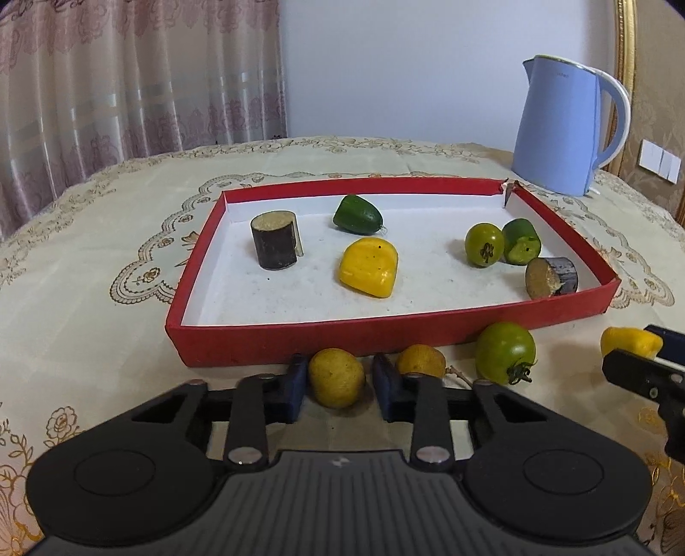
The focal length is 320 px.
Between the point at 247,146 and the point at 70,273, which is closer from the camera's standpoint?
the point at 70,273

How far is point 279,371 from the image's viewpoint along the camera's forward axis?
166 millimetres

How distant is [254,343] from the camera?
0.155 metres

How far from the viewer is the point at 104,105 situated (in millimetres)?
586

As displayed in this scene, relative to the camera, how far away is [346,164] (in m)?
0.457

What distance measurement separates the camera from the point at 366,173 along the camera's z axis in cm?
42.2

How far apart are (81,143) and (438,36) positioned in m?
1.230

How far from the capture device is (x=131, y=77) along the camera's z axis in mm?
634

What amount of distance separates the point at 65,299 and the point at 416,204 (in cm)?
35.9

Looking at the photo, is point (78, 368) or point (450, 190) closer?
point (78, 368)

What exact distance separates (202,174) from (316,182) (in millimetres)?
248

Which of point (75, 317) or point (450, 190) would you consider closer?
point (75, 317)

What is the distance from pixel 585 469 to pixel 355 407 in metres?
0.116

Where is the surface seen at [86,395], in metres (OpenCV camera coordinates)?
(-0.154, 0.067, 0.140)

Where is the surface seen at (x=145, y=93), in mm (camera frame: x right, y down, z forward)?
(-588, -578, 705)

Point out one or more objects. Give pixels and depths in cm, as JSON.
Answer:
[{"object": "yellow-brown round fruit", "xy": [336, 382], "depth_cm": 13.3}, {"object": "red tray", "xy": [385, 332], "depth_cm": 15.9}]

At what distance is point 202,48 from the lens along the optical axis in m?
0.769

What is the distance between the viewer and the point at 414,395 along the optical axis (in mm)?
96
